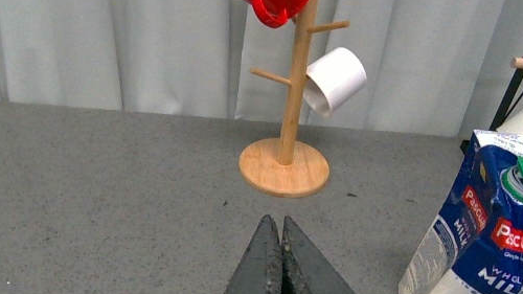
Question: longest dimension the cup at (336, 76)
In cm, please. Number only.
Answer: 9.0

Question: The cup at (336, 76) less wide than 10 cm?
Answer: Yes

